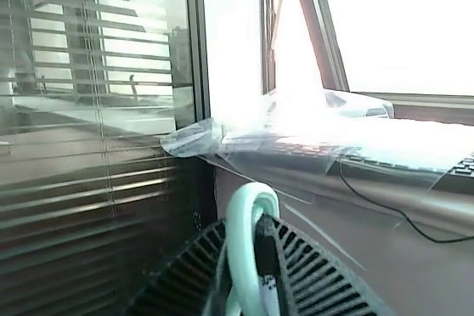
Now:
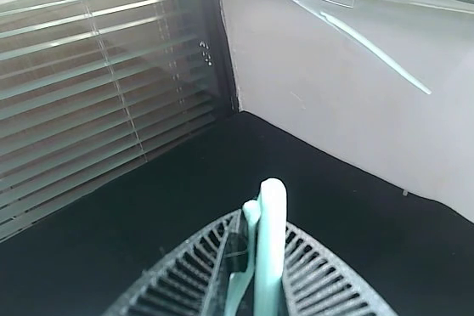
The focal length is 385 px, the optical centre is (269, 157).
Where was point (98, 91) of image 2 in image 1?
[100, 250]
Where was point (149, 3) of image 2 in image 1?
[157, 182]
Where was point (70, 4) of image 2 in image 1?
[96, 181]
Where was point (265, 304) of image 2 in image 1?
moved
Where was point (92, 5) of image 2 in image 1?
[113, 181]
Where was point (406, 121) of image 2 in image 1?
hidden
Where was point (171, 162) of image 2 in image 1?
out of view
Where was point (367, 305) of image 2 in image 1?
on the gripper
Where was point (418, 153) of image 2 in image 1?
out of view
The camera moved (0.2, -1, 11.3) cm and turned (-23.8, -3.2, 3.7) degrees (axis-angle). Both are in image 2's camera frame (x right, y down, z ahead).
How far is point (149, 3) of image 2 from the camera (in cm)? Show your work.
Same point in image 1: (157, 182)
Lens distortion: small
Without the rotation = (157, 182) rotated by (23.8, 3.2, -3.7) degrees = (171, 24)
Disparity in x = 171 - 149 = 22 px
Pixels from centre = 171 - 269 = -98 px
Depth = (focal length * move right - pixels from centre * move ahead) / disparity = (385 * 0.2 - (-98) * 11.3) / 22 = (77 - (-1107.4)) / 22 = 1184.4 / 22 = 53.8 cm
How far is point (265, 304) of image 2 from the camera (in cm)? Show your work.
Same point in image 1: it moved, so can't triangulate
Estimated depth ≈ 10.6 cm
